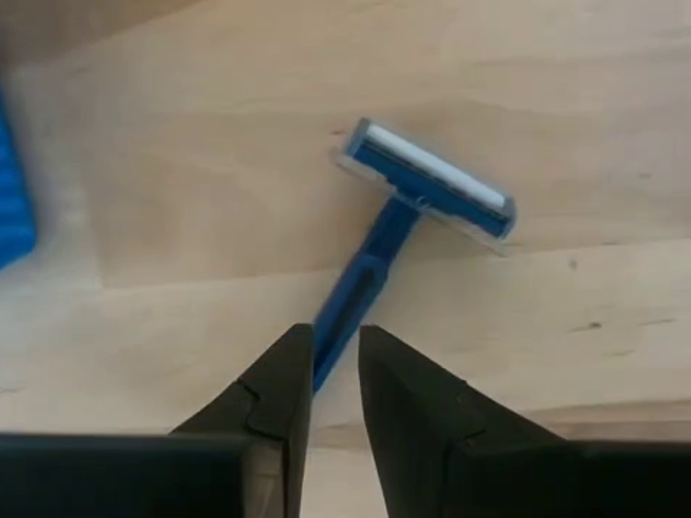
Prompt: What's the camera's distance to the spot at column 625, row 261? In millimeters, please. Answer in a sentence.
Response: The z-distance from the camera to the spot at column 625, row 261 is 118 mm.

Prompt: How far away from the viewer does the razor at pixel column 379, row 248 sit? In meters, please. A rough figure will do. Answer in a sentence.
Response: Seen from the camera, the razor at pixel column 379, row 248 lies at a depth of 0.12 m.

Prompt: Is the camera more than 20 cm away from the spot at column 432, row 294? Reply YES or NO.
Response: NO

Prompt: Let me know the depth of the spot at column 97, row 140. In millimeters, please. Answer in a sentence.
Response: The depth of the spot at column 97, row 140 is 126 mm.

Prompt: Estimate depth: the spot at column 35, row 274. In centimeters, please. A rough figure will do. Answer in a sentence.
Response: Measured from the camera, the spot at column 35, row 274 is 14 cm away.

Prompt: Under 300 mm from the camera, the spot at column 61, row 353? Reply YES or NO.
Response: YES

